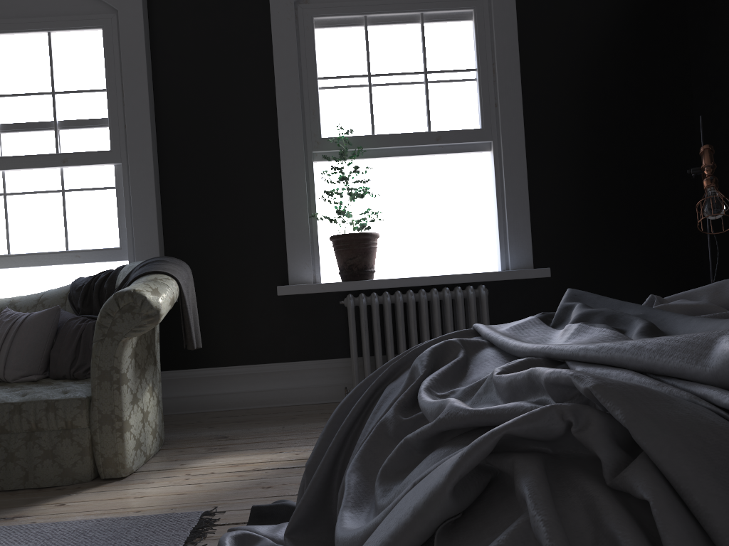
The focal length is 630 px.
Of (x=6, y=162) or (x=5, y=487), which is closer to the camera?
(x=5, y=487)

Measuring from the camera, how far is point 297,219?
469 centimetres

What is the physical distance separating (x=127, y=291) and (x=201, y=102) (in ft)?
7.25

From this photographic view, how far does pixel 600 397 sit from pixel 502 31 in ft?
14.7

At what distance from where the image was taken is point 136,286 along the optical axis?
3.22m

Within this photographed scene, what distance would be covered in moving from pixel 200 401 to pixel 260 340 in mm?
641

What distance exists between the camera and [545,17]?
4900mm

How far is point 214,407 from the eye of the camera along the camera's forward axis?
4.76 meters

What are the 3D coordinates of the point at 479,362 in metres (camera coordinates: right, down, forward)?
(0.32, 0.22, 1.77)

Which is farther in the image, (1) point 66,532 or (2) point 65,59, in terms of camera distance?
(2) point 65,59

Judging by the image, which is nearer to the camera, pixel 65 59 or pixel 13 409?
pixel 13 409

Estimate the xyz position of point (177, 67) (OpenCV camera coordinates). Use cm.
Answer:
(-142, -166, 479)

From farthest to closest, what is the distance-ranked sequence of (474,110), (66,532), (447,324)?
(474,110), (447,324), (66,532)

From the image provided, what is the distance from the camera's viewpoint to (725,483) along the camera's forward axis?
0.74 meters

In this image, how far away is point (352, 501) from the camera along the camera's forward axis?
132cm

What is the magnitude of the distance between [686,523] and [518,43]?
4773 mm

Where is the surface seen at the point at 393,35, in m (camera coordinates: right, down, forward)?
(0.22, -1.89, 4.77)

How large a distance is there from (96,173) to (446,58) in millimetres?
2778

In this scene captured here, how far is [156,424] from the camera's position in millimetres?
3612

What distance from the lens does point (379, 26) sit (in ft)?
15.6

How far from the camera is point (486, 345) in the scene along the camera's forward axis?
1.90 metres

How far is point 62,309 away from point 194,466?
146cm

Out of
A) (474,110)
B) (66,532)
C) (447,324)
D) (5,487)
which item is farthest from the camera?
(474,110)
